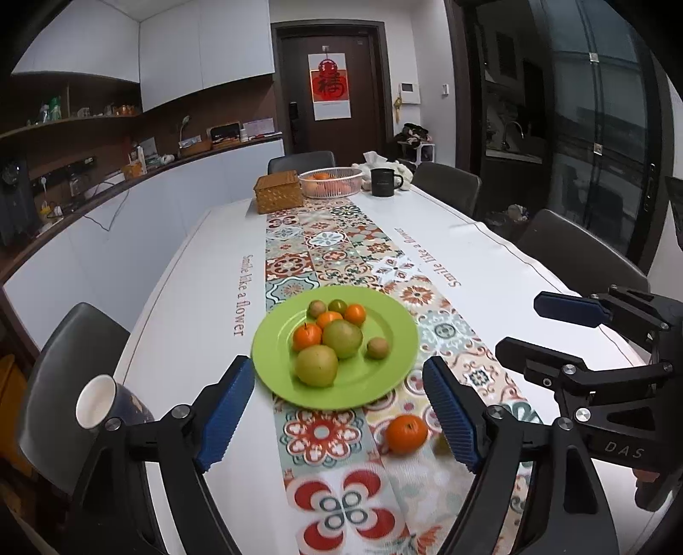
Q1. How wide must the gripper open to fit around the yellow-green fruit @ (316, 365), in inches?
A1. roughly 1.9 inches

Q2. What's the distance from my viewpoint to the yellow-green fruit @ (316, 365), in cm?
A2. roughly 27.5 centimetres

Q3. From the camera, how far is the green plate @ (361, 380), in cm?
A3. roughly 29.3 centimetres

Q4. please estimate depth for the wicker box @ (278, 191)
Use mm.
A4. roughly 832 millimetres

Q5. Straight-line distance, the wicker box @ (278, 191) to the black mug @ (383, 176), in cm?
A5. roughly 37.0 centimetres

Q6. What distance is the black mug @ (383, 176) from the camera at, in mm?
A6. roughly 863 millimetres

